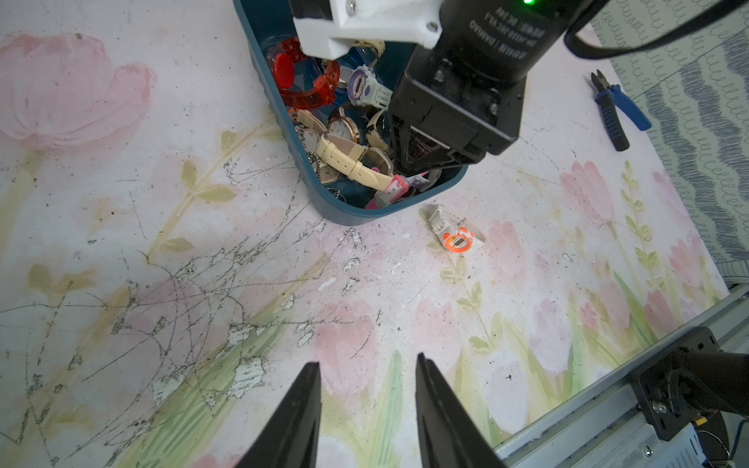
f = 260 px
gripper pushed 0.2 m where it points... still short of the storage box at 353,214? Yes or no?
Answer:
no
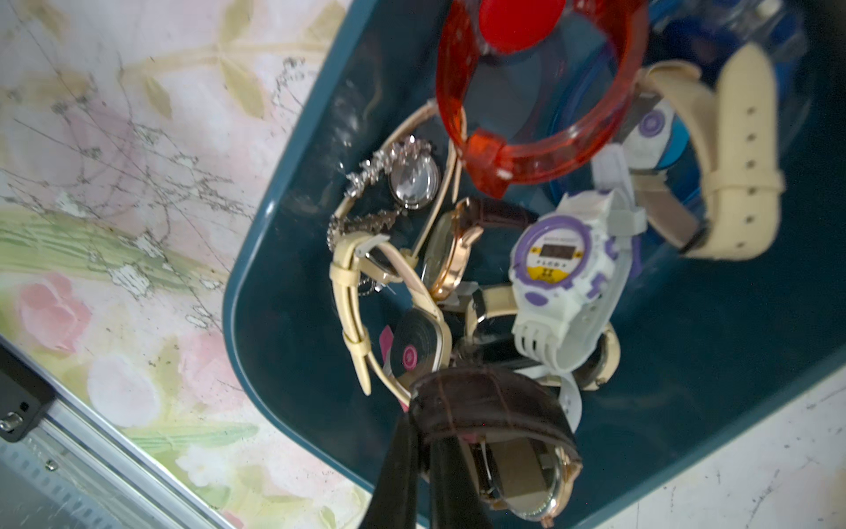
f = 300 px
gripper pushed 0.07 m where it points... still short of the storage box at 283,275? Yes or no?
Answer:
no
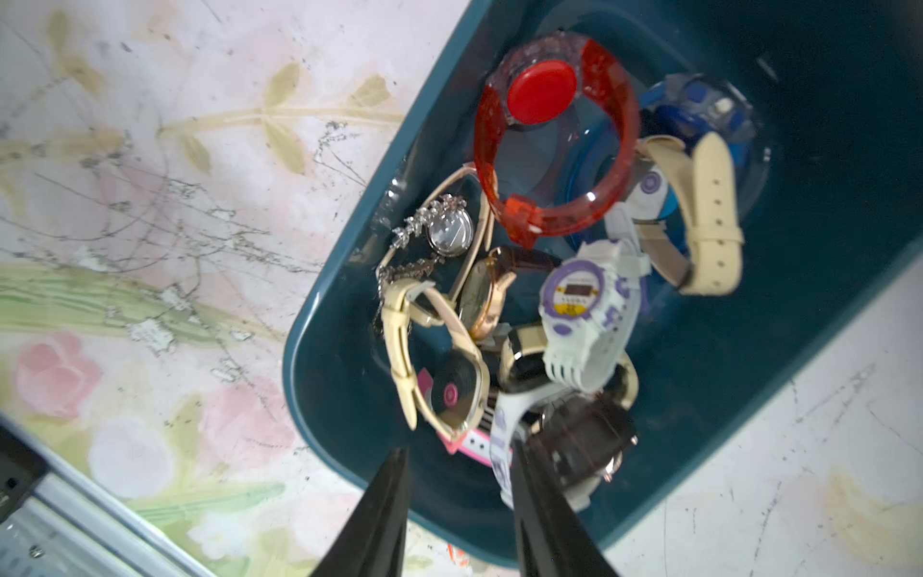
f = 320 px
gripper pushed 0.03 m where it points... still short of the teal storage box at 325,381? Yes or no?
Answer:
yes
